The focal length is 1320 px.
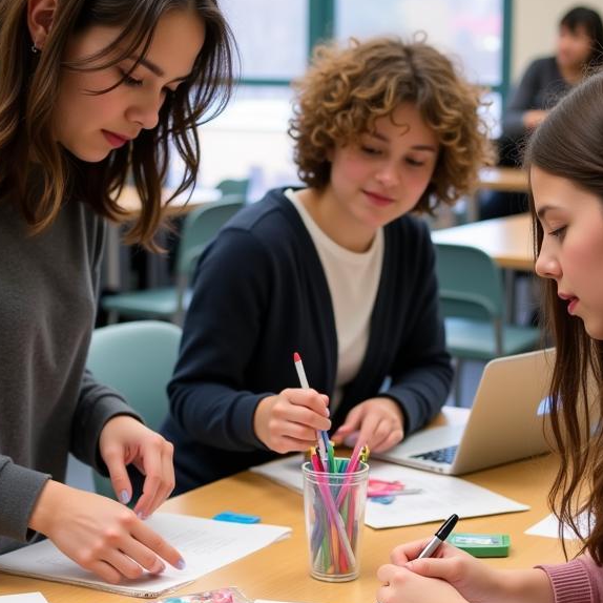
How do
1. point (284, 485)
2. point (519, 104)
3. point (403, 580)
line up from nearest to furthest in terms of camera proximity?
point (403, 580)
point (284, 485)
point (519, 104)

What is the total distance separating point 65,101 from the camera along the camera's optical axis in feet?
5.07

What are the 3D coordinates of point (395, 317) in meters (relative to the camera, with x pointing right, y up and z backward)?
(0.16, -0.03, -2.24)

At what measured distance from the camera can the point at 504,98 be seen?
24.9ft

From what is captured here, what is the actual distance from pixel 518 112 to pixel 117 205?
5580 mm

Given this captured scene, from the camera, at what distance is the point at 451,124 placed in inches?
85.1

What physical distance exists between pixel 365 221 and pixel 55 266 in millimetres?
658

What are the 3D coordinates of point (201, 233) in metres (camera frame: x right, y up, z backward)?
(-0.36, 0.24, -4.75)

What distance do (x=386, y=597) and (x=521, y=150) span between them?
20.1 inches

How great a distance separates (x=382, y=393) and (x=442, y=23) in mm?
6140

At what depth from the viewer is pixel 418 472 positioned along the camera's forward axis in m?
1.90

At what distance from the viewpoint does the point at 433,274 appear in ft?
7.59

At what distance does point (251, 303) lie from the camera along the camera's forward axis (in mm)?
2044

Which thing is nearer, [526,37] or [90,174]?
[90,174]

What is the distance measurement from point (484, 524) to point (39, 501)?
0.58 meters

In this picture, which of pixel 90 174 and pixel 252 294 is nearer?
pixel 90 174

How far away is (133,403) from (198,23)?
0.85 meters

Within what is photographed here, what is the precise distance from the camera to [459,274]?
3974 millimetres

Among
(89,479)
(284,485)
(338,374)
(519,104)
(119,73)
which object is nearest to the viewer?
(119,73)

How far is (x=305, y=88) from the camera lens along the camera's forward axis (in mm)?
2259

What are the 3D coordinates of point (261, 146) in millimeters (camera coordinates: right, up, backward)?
(-254, 977, -8334)

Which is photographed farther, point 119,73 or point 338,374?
point 338,374

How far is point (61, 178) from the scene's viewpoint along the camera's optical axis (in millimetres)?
1548
